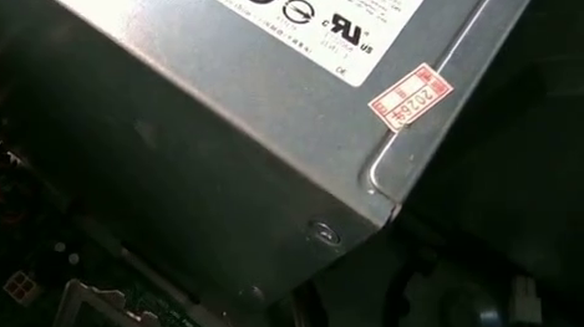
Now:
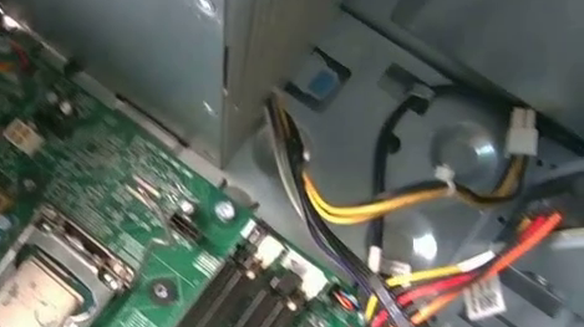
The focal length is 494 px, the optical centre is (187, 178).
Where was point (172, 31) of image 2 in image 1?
[255, 234]
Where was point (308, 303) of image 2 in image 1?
out of view
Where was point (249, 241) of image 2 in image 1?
out of view
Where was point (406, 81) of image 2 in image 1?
[408, 240]
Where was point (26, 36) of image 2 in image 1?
[27, 173]
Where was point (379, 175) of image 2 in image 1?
out of view
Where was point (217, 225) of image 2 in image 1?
out of view
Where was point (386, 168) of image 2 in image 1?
out of view
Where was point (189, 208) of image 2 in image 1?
out of view
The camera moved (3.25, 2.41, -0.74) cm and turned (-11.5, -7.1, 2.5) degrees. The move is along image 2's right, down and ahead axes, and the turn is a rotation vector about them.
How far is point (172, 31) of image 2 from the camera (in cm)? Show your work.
Same point in image 1: (255, 234)
Lens distortion: small
Without the rotation = (255, 234) rotated by (11.5, 7.1, -2.5) degrees = (319, 130)
Parallax in x = 319 - 172 = 147 px
Pixels from centre = 319 - 187 = 132 px
Depth = (focal length × move right - pixels from centre × move ahead) / parallax = (494 × 3.25 - 132 × (-0.74)) / 147 = (1605.5 - (-97.68)) / 147 = 1703.18 / 147 = 11.6 cm
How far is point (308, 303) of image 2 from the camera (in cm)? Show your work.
Same point in image 1: out of view, so can't triangulate
Depth by eye ≈ 20.1 cm
